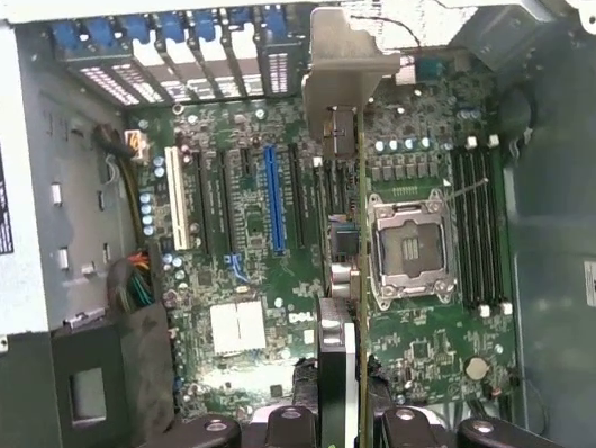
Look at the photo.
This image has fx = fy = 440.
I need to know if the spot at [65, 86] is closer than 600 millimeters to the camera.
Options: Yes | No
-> Yes
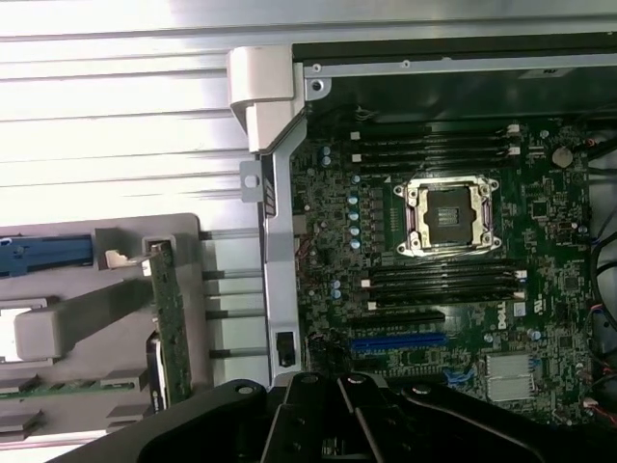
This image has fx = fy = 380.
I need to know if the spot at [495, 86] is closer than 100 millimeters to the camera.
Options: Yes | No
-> No
